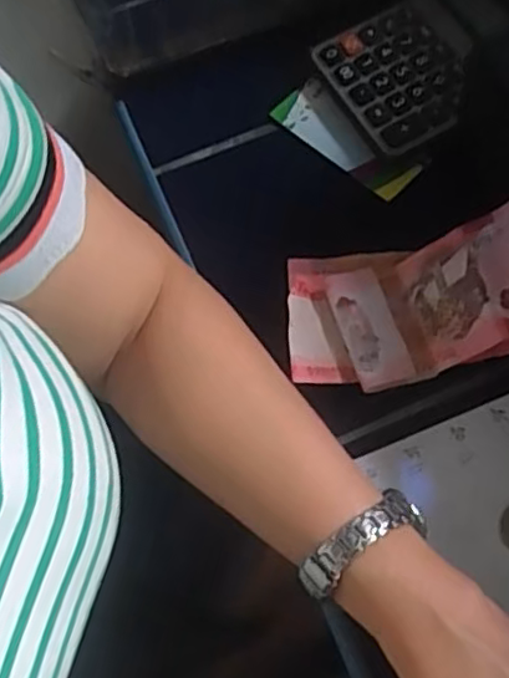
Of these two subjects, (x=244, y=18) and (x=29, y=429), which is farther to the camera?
(x=244, y=18)

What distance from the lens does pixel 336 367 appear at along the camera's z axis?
37.9cm

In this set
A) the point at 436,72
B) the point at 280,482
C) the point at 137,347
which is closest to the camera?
the point at 280,482

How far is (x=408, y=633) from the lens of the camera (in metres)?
0.280

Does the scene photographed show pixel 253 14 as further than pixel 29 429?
Yes

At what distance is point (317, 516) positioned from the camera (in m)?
0.310

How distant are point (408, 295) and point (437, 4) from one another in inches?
7.99

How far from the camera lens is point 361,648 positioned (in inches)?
12.78

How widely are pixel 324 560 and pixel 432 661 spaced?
5.5 cm

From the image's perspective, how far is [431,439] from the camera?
1.205ft

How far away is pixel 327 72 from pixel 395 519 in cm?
28.5

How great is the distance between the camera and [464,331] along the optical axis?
368mm

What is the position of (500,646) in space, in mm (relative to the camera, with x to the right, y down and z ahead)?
(95, 118, 280)

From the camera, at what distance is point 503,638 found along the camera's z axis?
0.283m

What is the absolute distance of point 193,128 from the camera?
46.1 cm

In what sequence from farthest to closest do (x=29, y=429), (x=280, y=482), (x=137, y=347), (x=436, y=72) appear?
(x=436, y=72) → (x=137, y=347) → (x=280, y=482) → (x=29, y=429)

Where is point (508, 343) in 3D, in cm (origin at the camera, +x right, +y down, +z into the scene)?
(12.7, 0.2, 35.7)

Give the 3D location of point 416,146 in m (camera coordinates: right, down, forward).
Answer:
(0.096, -0.115, 0.425)

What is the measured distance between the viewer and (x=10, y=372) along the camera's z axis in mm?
264

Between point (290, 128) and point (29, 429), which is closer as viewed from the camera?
point (29, 429)

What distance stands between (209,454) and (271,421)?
3.1 cm

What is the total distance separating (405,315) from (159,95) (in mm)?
213

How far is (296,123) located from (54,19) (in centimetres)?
15.4
